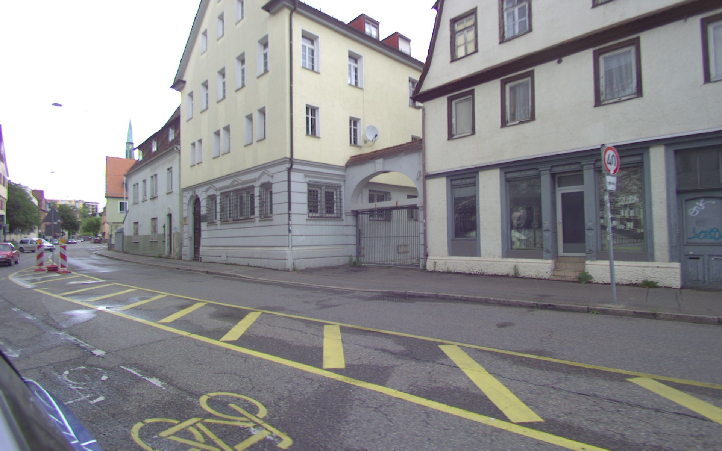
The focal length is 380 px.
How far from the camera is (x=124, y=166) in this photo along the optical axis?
54.5 m

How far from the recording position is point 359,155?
59.3ft

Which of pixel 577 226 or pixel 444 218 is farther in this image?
pixel 444 218

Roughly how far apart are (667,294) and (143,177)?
33814 mm

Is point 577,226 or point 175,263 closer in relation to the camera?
point 577,226

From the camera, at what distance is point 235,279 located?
14.6m

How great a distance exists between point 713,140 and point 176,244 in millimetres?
25788

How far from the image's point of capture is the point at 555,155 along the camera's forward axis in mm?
11071

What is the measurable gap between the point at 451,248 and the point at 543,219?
3.20 meters

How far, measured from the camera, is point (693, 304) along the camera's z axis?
753 cm

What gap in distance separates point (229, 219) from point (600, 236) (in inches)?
637

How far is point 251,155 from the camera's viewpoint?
17.5 meters

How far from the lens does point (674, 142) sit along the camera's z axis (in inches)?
360

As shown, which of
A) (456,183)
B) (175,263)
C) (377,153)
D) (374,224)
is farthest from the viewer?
(175,263)

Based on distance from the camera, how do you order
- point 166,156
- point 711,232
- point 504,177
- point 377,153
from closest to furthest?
point 711,232, point 504,177, point 377,153, point 166,156

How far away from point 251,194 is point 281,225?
131 inches

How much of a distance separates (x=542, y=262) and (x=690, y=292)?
3.39 metres

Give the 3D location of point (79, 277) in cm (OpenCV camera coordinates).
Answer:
(-1147, 214, 1561)

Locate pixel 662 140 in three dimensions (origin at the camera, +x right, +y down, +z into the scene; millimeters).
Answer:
(7613, -2013, 9309)

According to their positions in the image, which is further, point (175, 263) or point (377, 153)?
point (175, 263)

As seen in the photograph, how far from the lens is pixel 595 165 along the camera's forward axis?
10436 mm

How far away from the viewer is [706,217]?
8.98 meters

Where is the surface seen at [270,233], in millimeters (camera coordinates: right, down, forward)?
(-3712, 421, 16391)
